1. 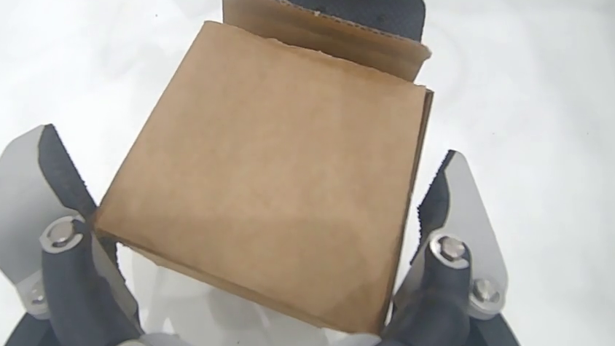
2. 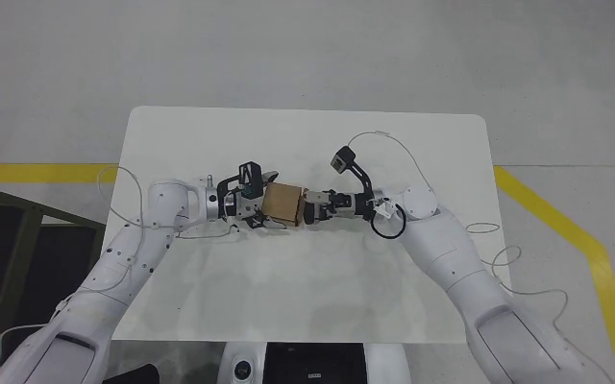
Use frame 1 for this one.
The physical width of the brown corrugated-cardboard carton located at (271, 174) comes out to 0.080 m.
